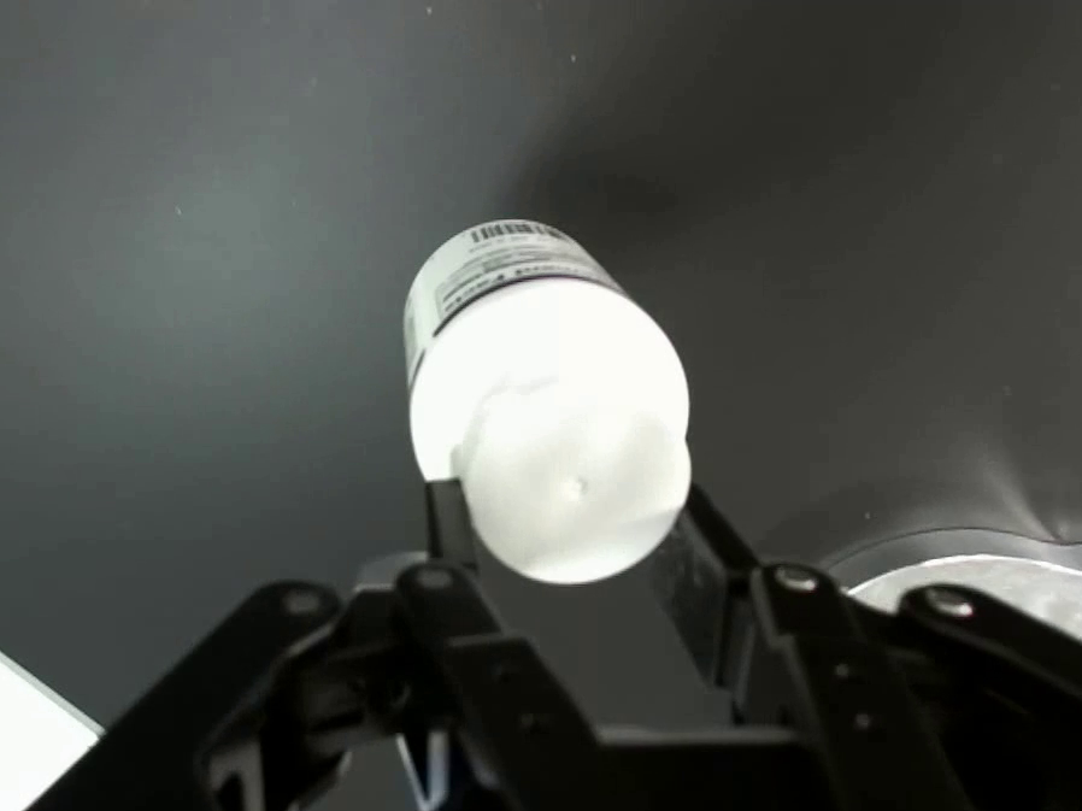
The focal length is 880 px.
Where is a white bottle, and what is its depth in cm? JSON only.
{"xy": [546, 369], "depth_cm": 16.4}
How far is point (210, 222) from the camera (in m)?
0.34
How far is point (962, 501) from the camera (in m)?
0.36
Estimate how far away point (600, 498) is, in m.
0.16
